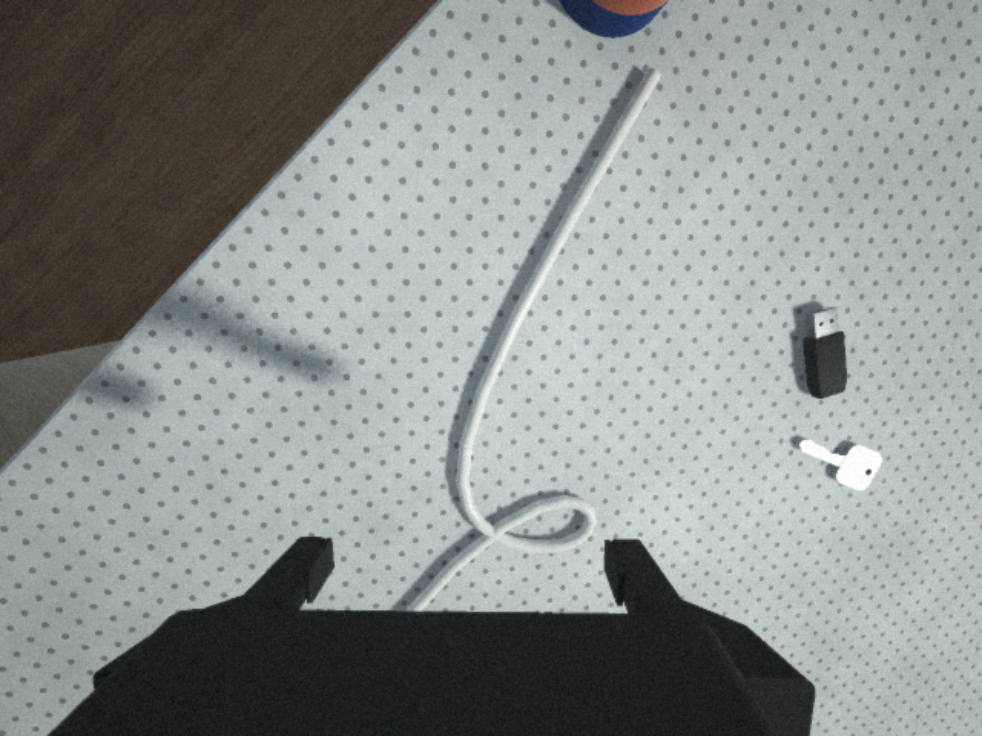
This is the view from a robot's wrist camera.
Query: sideways offset the USB stick vs gripper
Report lengths in centimetres.
Result: right: 15.8
Query: How far forward along the tool axis does the USB stick sit relative to the gripper's fingertips, in centimetres?
Result: 9.1
Query: How far in front of the tool tip does the point at 369,523 sit along the approach axis, ignoring sideways offset, in centimetres?
Result: 6.5
Query: What lateral offset separates the point at 226,422 from the gripper's fingertips, in centimetres?
Result: left: 10.2
Query: How do I reposition the tool tip sideways and up or down so it's aimed at the point at 662,174, in centimetres?
Result: right: 7.6, up: 12.1
Query: In the wrist cam view, is the USB stick up or down from where the gripper points, and by how much, in centimetres?
Result: up: 4.5
Query: Current distance from fingertips to the key, in centimetres?
Result: 20.9
